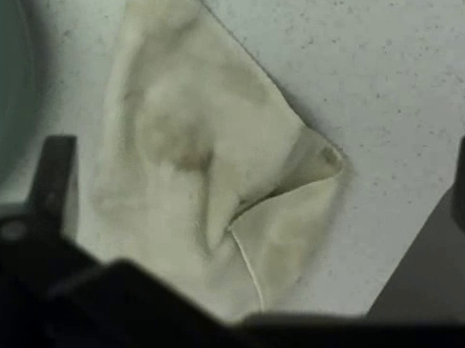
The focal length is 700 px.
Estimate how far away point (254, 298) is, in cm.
43.2
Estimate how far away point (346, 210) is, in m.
0.439
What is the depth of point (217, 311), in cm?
43.0
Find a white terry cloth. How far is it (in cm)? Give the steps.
Pixel: (216, 180)
Edge pixels: (105, 97), (328, 209)
Apparent size = √((328 − 105)² + (209 − 97)²) = 250 px
True size ≈ 15.1 cm
Depth = focal length × true size / apparent size = 700 × 15.1 / 250 = 42.3 cm
